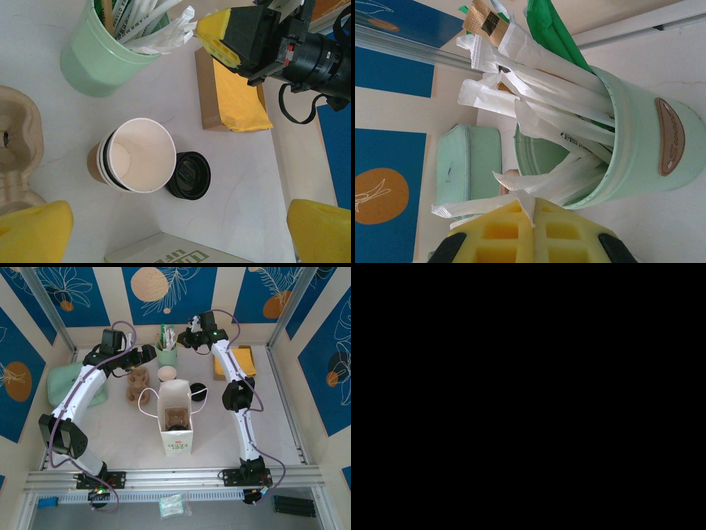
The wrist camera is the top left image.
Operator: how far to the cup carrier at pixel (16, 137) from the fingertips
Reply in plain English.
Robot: The Euclidean distance from the gripper fingertips to the cup carrier at pixel (16, 137) is 9in.
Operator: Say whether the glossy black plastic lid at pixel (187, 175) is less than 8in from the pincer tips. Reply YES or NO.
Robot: NO
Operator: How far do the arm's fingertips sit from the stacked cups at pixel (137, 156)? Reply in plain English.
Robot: The gap between the jaw tips and the stacked cups at pixel (137, 156) is about 10in.
